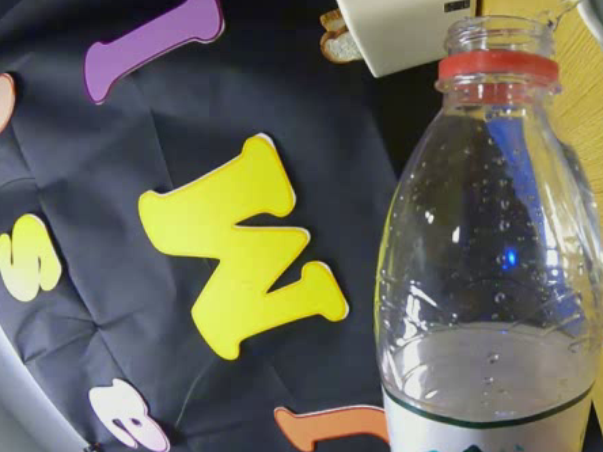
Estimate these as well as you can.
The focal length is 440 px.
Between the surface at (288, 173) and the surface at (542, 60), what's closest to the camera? The surface at (542, 60), I think.
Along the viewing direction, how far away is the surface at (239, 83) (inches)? 27.5 in from the camera.
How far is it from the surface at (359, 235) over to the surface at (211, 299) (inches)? About 10.9 in, straight-line.
